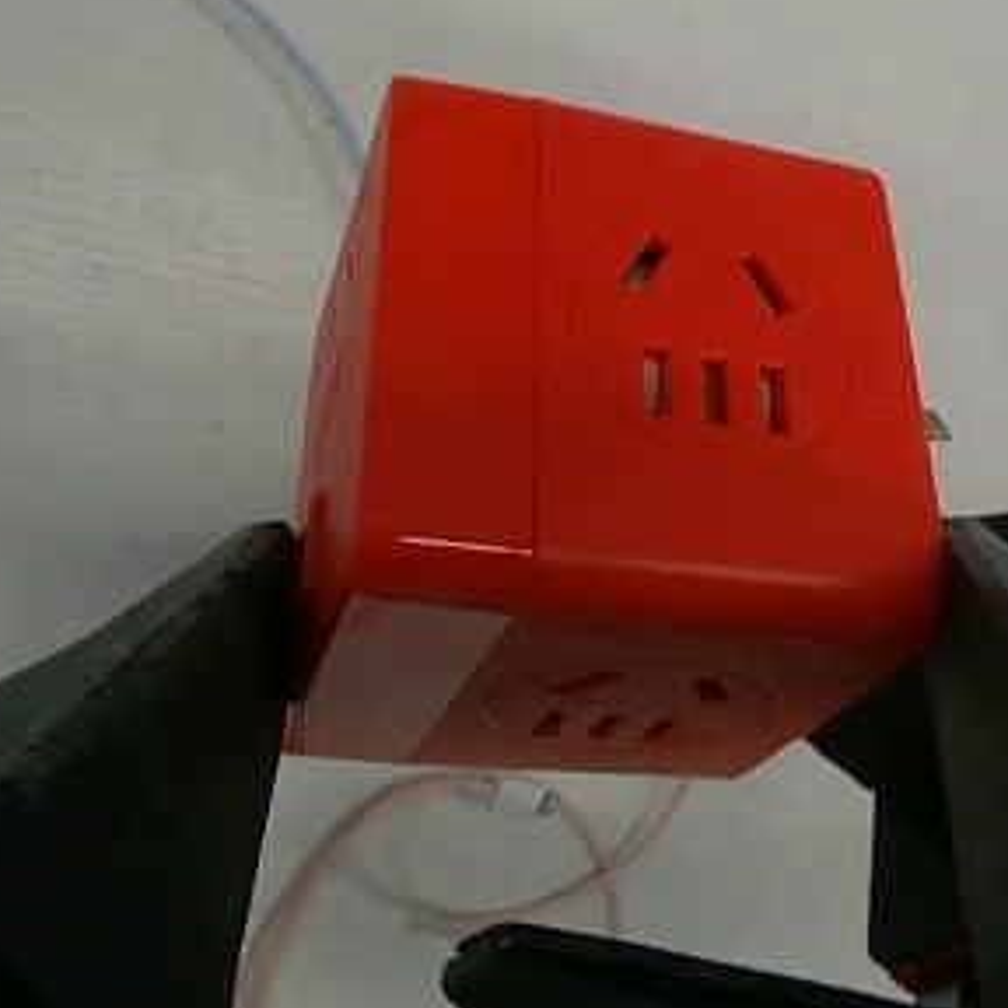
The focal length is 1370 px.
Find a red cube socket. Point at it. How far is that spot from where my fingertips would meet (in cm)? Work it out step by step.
Where the fingertips would meet: at (619, 545), depth ~ 14.8 cm
Red cube socket: at (621, 519), depth ~ 12.1 cm
Forward = object depth - fingertip depth = 12.1 - 14.8 = -2.7 cm
Right of the fingertips ~ 0.2 cm
Down from the fingertips ~ -0.7 cm
Straight-line distance = sqrt(forward**2 + right**2 + down**2) = sqrt((-2.7)**2 + 0.2**2 + (-0.7)**2) = 2.8 cm
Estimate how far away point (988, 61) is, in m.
0.510
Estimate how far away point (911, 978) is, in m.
0.231
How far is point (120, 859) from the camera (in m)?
0.093
